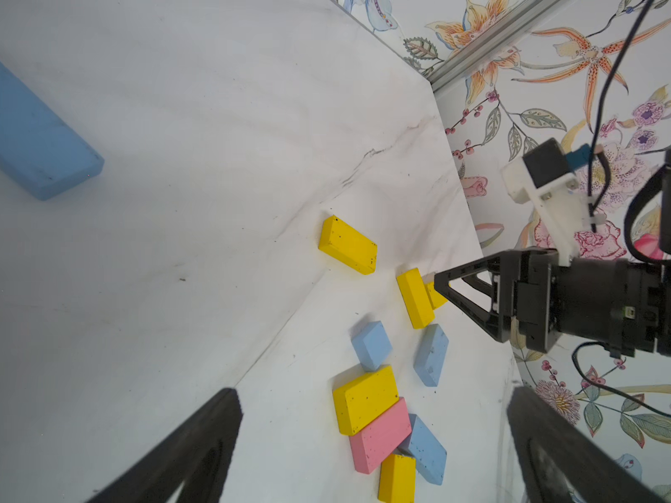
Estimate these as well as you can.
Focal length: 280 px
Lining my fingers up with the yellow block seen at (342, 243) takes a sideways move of 0.031m left.
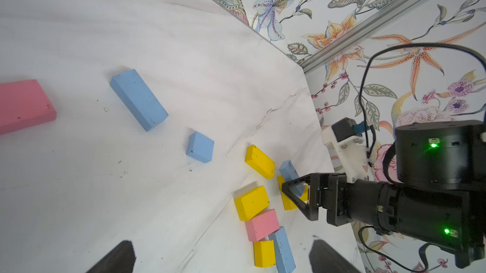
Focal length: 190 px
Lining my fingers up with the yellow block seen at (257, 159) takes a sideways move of 0.057m right.
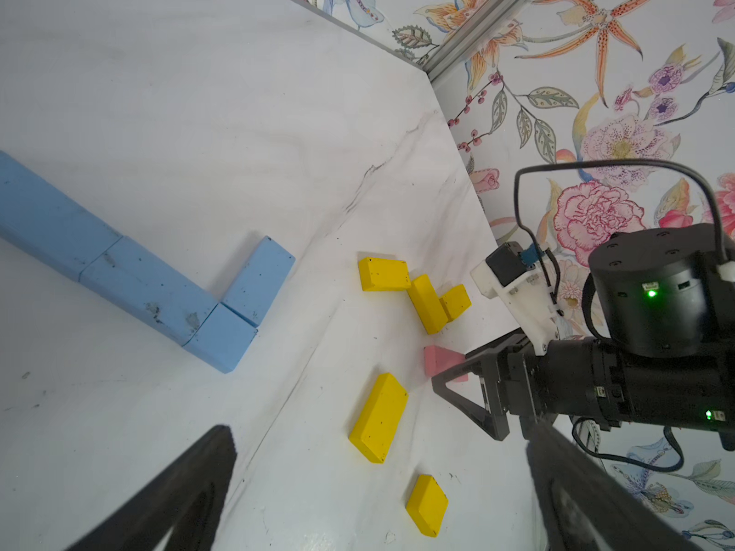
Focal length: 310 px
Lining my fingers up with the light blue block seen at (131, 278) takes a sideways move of 0.137m left.
